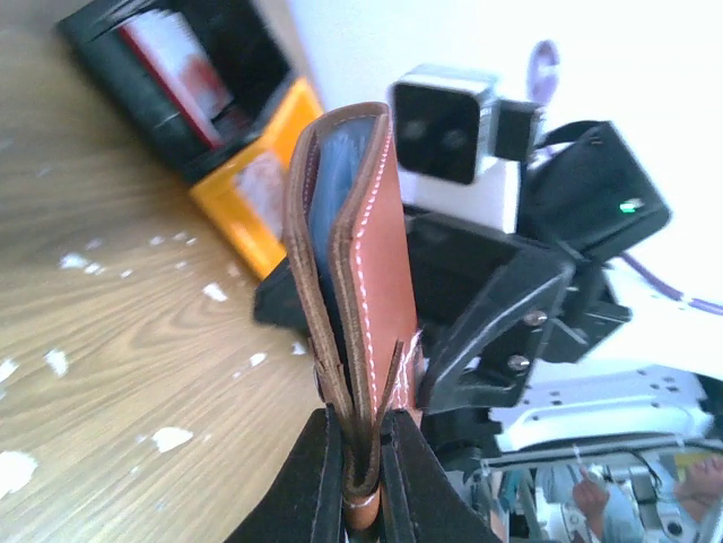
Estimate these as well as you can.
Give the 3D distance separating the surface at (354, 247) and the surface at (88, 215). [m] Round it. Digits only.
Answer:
0.26
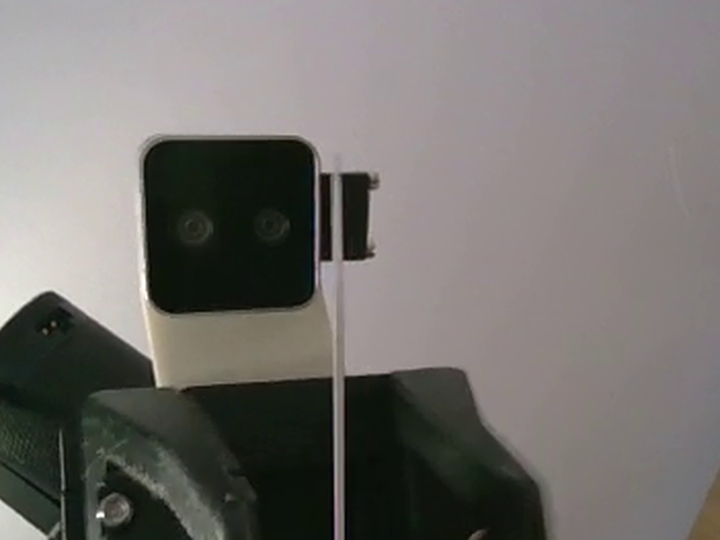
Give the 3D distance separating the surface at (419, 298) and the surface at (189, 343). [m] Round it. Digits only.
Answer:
0.54
